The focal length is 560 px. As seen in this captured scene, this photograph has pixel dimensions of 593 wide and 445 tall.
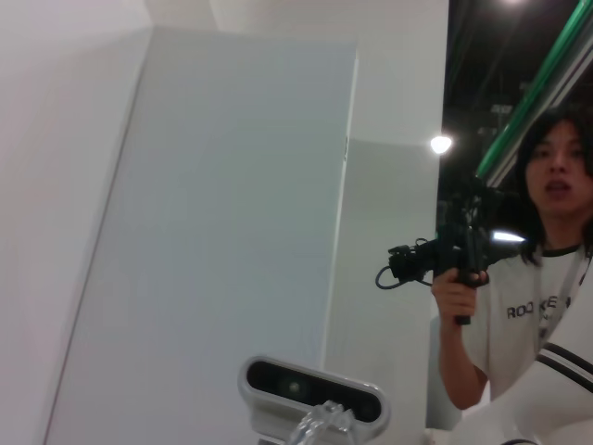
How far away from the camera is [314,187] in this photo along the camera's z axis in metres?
0.922

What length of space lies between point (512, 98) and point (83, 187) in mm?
4448

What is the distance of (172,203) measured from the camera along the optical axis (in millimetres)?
924

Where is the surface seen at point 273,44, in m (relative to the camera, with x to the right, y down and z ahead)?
(-0.030, -0.330, 1.037)

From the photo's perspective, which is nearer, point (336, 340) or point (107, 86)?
point (107, 86)

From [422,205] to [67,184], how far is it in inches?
59.61

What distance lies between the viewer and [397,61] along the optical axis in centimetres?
232.8

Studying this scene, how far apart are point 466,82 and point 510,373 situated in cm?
398.1

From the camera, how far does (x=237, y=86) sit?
100.2cm

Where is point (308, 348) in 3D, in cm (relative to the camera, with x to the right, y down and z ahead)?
(2.6, 18.1, 82.9)

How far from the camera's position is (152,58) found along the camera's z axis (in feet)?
3.394

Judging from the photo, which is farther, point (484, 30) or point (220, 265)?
point (484, 30)

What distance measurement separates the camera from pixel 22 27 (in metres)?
0.660

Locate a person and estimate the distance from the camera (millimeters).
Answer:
(547,279), 1116 millimeters

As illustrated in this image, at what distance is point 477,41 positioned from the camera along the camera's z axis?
165.61 inches

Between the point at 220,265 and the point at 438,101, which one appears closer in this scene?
the point at 220,265

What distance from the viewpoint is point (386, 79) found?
7.543 feet

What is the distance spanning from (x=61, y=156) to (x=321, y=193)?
1.282 feet
